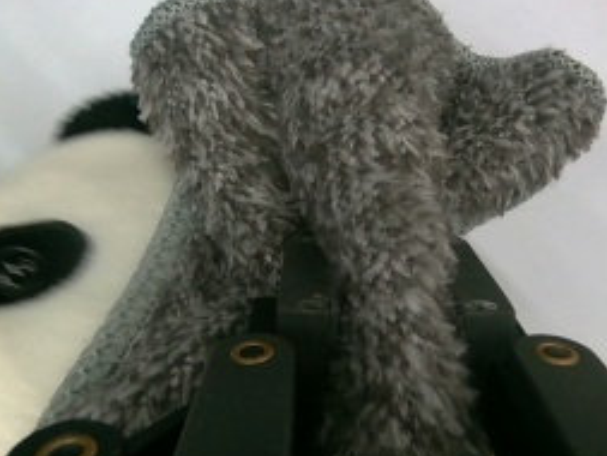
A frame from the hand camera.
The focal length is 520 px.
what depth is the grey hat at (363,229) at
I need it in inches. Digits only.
3.3
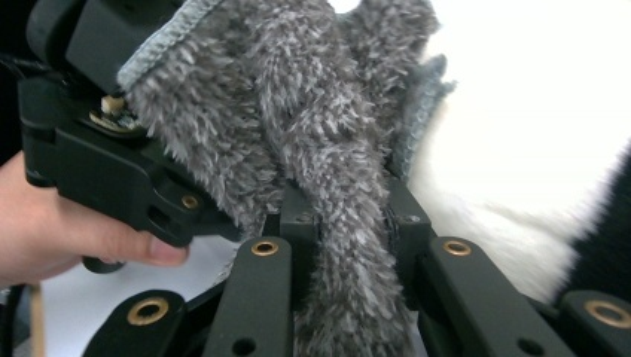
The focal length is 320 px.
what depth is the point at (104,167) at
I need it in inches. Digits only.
4.5
